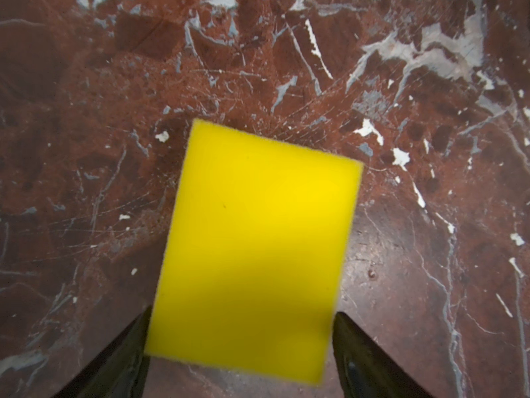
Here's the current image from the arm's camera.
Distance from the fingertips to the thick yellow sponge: 3 cm.
